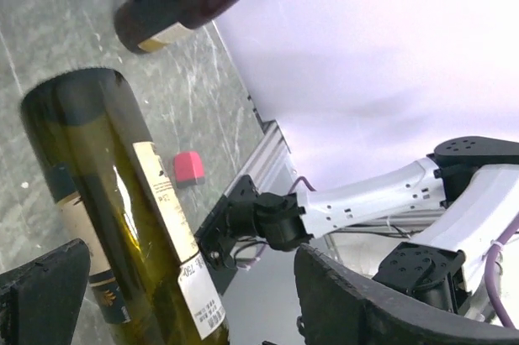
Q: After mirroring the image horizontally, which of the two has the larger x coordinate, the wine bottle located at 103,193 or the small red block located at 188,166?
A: the wine bottle
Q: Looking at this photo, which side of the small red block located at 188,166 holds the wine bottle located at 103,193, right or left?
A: left
